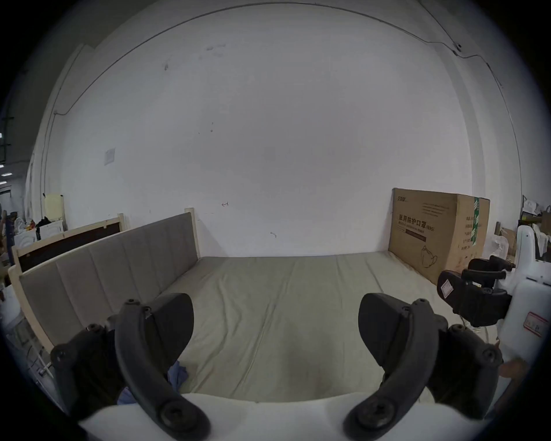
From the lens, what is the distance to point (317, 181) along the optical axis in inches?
42.04

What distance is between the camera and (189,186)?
1.092 metres

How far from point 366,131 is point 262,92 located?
797 millimetres

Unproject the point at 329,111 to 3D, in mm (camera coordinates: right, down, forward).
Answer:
(380, -768, 958)

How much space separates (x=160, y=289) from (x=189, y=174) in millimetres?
802

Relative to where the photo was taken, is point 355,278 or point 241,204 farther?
point 241,204

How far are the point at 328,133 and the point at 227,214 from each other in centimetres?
90.6

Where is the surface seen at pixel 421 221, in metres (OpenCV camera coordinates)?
(0.896, 0.004, 0.757)

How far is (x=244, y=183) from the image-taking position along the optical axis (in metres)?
1.084

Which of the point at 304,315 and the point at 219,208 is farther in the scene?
the point at 219,208

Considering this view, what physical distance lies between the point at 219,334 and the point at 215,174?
96.6 centimetres

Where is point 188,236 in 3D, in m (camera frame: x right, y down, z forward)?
(-0.591, 0.108, 1.024)

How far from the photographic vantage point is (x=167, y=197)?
1.105 meters

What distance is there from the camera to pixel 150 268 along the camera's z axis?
2.052 feet

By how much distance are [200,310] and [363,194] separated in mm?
1210

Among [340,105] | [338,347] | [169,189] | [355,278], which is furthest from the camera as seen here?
[169,189]

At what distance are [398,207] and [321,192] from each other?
61.5 cm

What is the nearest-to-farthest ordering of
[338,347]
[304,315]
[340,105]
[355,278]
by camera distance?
[338,347], [304,315], [355,278], [340,105]

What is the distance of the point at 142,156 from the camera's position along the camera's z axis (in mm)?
1037

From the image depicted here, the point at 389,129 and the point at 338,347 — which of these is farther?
the point at 389,129

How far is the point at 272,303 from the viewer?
0.649 meters

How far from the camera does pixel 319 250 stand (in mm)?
1156

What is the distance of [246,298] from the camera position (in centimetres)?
69.0
